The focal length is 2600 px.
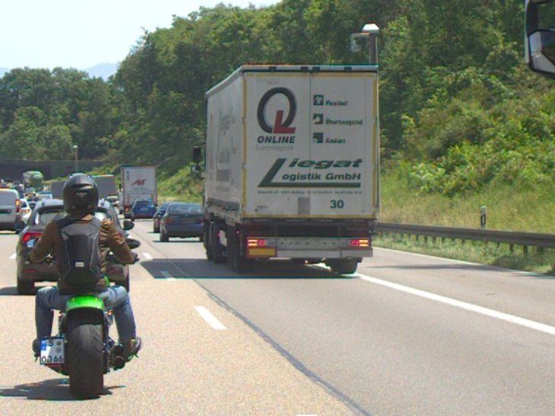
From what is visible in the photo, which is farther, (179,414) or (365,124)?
(365,124)

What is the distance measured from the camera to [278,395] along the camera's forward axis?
19334 mm

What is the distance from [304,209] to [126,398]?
98.0 ft

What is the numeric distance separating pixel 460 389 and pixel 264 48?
28.6 metres

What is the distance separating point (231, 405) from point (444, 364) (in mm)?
5147

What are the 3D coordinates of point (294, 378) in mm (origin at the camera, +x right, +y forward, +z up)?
(141, 20714, -1347)

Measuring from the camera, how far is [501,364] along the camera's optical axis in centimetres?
2279

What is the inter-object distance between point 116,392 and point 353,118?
3034 cm

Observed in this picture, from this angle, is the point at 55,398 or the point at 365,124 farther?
the point at 365,124

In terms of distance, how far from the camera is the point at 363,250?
1908 inches

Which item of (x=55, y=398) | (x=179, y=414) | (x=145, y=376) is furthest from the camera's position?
(x=145, y=376)

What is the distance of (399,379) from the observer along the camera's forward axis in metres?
20.9

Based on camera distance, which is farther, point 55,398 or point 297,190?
point 297,190

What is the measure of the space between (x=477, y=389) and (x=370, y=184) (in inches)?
1127

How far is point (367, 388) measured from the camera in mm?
19884

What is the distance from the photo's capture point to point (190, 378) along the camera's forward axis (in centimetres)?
2069

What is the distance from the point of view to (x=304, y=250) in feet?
159

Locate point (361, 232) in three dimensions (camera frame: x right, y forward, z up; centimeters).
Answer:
(157, 4877, -46)

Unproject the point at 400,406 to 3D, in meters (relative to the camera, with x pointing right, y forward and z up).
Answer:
(0.87, 18.45, -1.39)

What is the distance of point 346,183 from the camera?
48.5 metres

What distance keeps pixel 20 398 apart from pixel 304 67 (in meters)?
30.0

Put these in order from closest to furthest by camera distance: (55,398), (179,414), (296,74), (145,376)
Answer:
(179,414)
(55,398)
(145,376)
(296,74)

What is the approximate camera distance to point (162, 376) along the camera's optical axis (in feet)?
69.1
